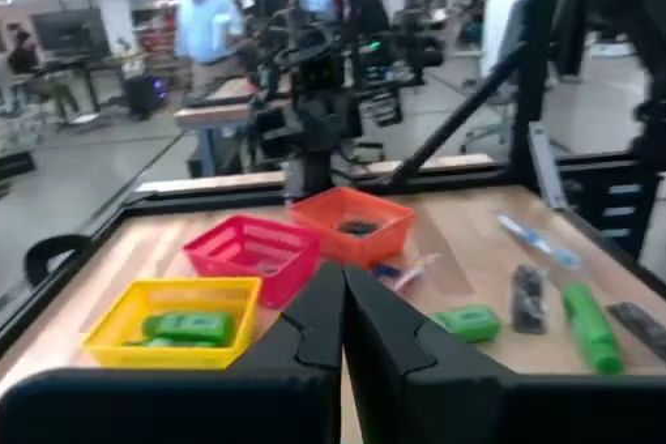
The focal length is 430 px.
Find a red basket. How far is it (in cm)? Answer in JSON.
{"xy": [341, 205], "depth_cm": 67.2}
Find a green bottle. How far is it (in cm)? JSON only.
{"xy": [596, 338], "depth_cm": 36.9}
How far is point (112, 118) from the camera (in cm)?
459.5
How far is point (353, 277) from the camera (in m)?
0.094
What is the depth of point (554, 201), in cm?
66.9
